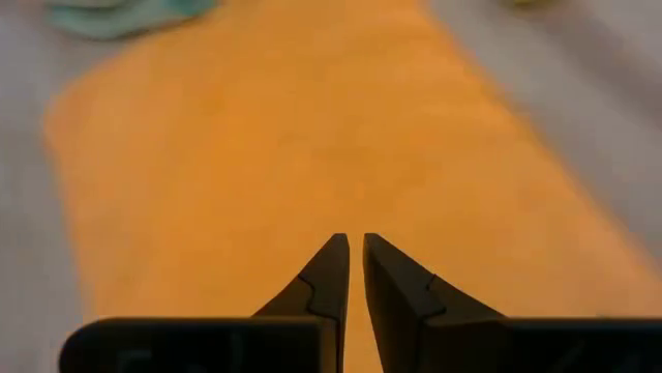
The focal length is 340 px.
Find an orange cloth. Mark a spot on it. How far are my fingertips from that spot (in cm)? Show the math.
Where the fingertips would meet: at (362, 245), depth ≈ 10.9 cm
Orange cloth: at (297, 120), depth ≈ 22.1 cm
Forward = object depth - fingertip depth = 22.1 - 10.9 = 11.2 cm
Right of the fingertips ≈ -3.2 cm
Down from the fingertips ≈ -6.3 cm
Total distance = √(forward² + right² + down²) = √(11.2² + (-3.2)² + (-6.3)²) = 13.2 cm
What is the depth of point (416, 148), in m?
0.199
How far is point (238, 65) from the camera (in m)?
0.244
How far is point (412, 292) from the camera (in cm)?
6.8
